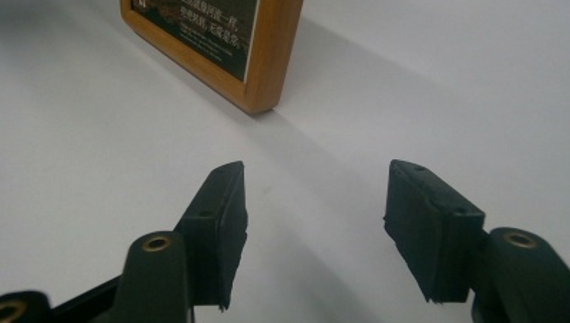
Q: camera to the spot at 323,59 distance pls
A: 22.3 cm
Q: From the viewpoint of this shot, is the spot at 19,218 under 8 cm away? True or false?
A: false
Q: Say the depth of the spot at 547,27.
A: 23.4 cm
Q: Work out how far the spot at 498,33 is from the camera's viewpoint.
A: 23.2 cm
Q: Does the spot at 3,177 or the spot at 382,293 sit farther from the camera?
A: the spot at 3,177
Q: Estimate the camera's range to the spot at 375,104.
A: 19.4 cm
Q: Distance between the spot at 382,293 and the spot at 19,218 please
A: 18.2 cm
